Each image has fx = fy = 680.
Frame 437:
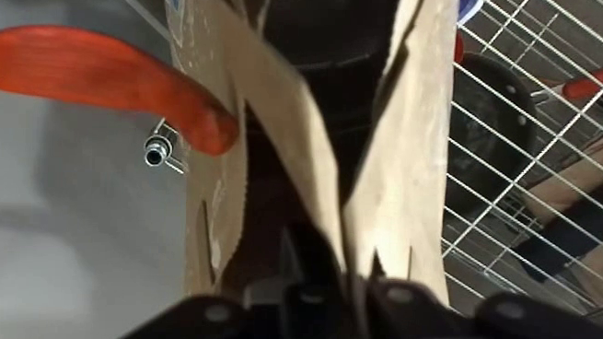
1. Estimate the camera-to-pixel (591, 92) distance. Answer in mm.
977mm
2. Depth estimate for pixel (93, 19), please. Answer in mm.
1247mm
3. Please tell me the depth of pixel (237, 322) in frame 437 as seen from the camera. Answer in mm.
124mm
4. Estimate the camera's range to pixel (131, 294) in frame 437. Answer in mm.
703mm
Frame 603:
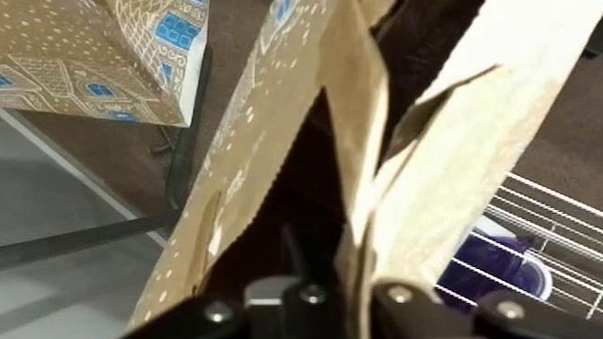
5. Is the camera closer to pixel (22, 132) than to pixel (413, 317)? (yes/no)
no
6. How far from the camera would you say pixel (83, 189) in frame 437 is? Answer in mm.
779mm
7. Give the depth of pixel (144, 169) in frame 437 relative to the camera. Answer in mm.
958mm
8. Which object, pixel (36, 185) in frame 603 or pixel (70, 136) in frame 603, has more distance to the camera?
pixel (70, 136) in frame 603
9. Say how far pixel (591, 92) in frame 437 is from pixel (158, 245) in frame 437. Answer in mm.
610mm
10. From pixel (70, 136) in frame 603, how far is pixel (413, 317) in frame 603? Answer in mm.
1776mm
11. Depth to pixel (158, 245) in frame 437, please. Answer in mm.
826mm
